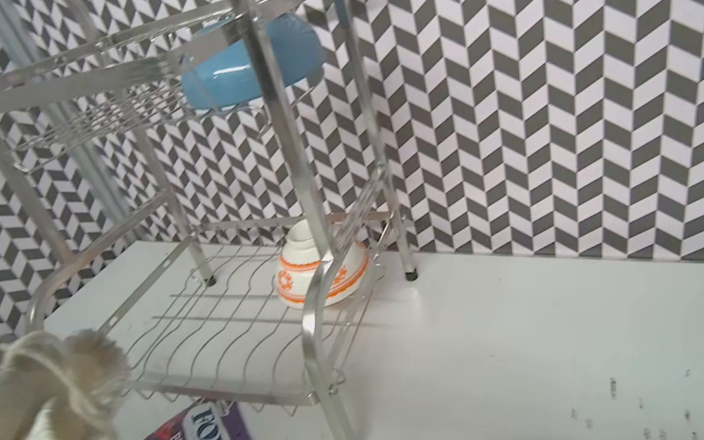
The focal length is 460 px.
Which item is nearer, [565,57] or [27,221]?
[565,57]

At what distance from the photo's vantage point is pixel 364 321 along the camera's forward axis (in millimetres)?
534

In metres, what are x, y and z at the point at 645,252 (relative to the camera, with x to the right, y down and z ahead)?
(0.317, 0.032, 0.516)

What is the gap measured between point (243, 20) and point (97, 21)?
47.9 cm

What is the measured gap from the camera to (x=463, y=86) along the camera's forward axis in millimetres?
498

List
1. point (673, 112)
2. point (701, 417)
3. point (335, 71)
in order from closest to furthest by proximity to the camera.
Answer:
point (701, 417)
point (673, 112)
point (335, 71)

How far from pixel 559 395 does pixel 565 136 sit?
23.8 cm

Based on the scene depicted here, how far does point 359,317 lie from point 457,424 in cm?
16.6

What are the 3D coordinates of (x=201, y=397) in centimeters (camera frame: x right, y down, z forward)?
(-15.7, 17.3, 48.0)

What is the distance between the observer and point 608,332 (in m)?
0.451

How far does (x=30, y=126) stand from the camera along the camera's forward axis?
0.729 meters

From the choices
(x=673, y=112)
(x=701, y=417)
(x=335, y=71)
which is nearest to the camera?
(x=701, y=417)

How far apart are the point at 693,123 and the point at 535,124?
0.132 meters

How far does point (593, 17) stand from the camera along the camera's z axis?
1.375 feet

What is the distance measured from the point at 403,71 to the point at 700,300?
356mm

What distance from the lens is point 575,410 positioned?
0.393 m

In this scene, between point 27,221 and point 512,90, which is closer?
point 512,90

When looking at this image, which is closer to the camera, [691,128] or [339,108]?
[691,128]

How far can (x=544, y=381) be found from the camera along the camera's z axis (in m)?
0.422

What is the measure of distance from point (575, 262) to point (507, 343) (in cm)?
14.0

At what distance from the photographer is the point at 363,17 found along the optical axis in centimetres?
49.6

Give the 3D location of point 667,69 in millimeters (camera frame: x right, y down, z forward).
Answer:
(279, -126, 418)

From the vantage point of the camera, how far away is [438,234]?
60.6 centimetres
